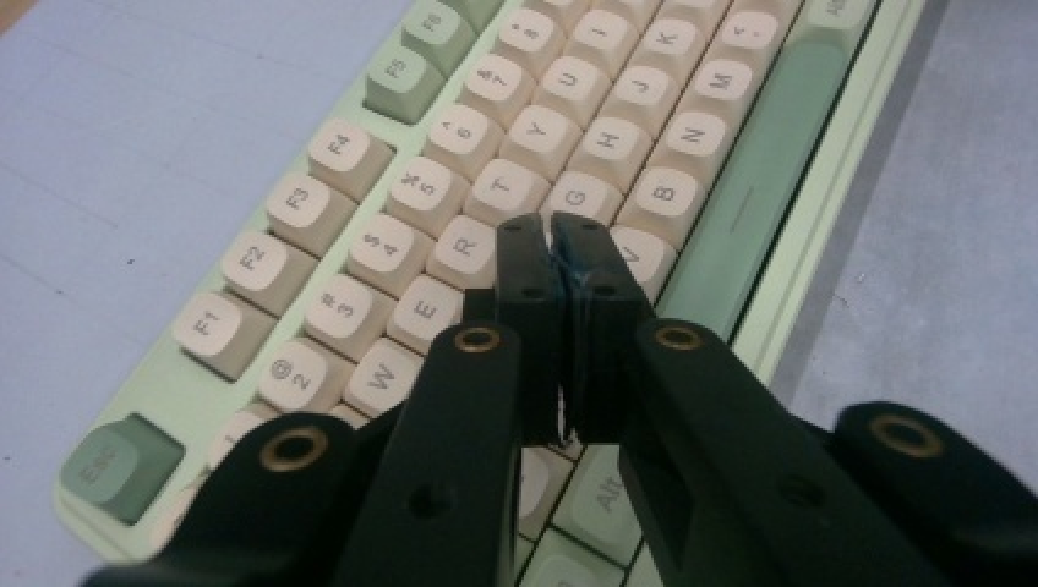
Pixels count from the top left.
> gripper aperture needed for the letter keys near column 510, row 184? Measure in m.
Roughly 0.017 m.
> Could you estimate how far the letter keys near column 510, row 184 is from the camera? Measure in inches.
Roughly 5.4 in.
